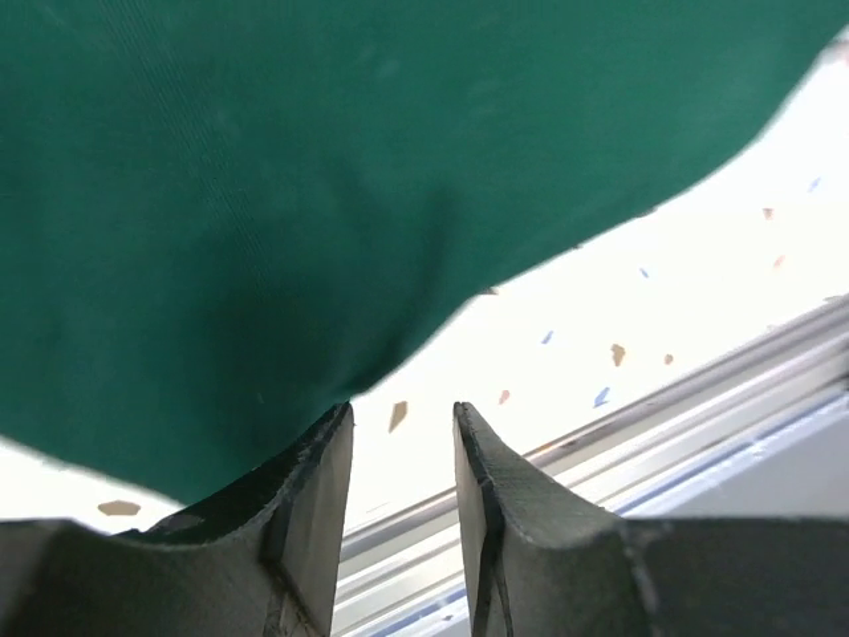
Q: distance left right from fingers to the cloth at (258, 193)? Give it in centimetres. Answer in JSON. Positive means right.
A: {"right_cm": -4.0}
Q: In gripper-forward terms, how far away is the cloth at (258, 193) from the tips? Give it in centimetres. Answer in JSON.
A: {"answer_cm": 4.1}
